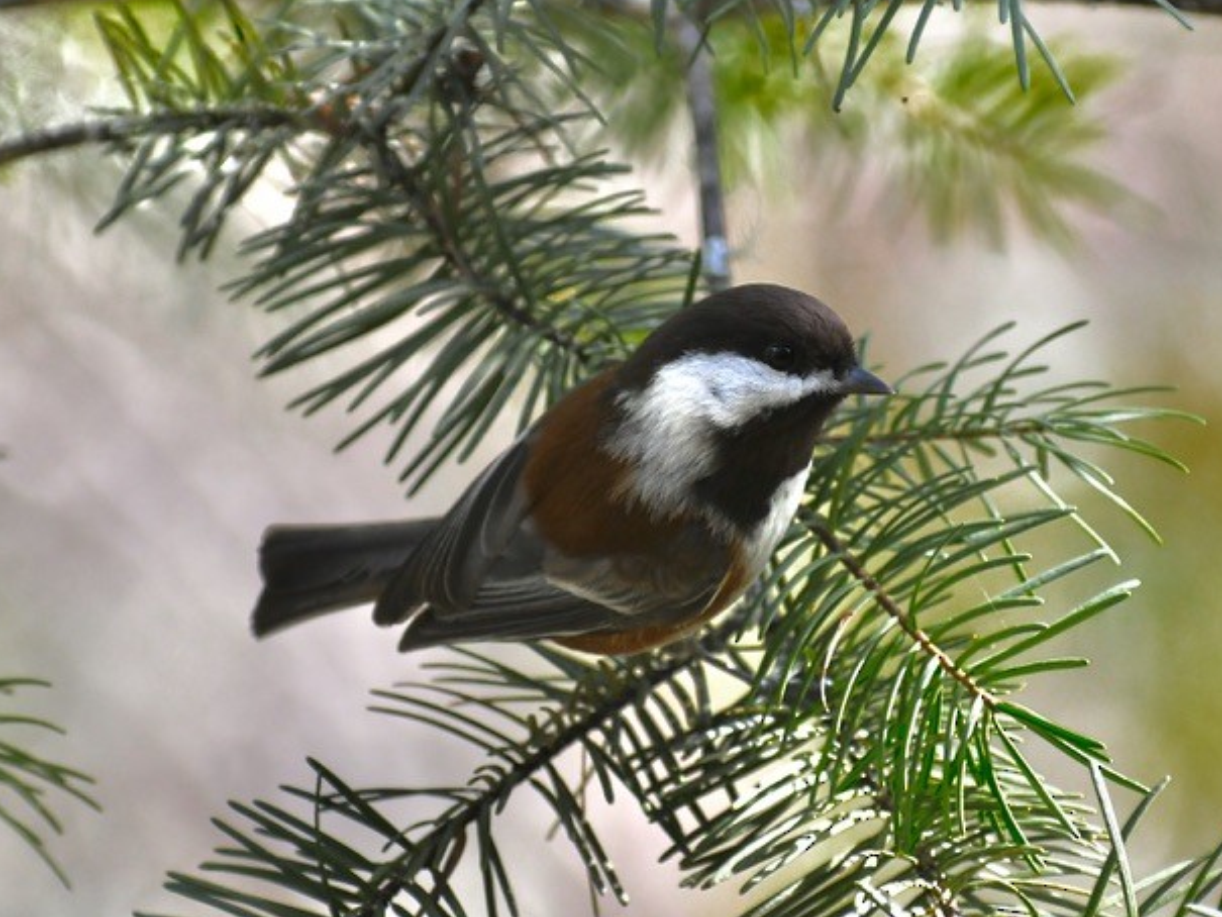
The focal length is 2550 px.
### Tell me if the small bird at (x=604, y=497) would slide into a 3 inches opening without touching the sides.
Yes

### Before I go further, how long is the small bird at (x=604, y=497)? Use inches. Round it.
4

